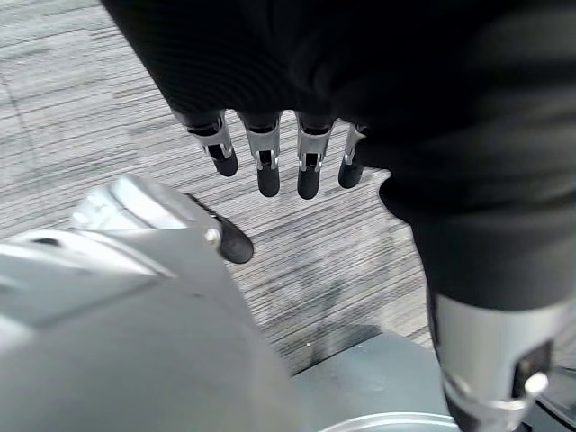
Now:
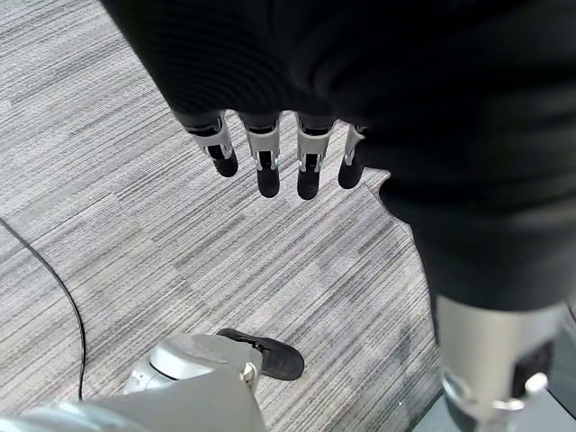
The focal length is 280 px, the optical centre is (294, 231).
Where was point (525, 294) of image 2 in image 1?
on the gripper
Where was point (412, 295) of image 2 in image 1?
[359, 254]
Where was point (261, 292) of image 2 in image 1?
[211, 192]
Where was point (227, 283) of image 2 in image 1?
[179, 170]
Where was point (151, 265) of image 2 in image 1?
[105, 120]
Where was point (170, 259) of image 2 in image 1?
[127, 122]
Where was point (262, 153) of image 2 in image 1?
on the gripper
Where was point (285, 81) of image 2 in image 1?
on the gripper
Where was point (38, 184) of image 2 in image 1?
out of view
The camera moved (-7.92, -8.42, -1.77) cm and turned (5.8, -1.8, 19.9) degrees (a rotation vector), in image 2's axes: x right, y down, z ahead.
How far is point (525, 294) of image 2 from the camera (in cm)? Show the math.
In image 1: it moves with the camera, so can't triangulate
Estimated depth: about 6.1 cm
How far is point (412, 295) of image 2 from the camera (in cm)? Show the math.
In image 1: (359, 254)
Lens distortion: small
Without the rotation = (359, 254) rotated by (-5.8, 1.8, -19.9) degrees = (378, 257)
Disparity in y = 257 - 295 = -38 px
Pixels from centre = 257 - 231 = 26 px
Depth = (focal length * move down - pixels from centre * move ahead) / disparity = (280 * (-8.42) - 26 * (-1.77)) / (-38) = (-2357.6 - (-46.02)) / (-38) = -2311.58 / (-38) = 60.8 cm
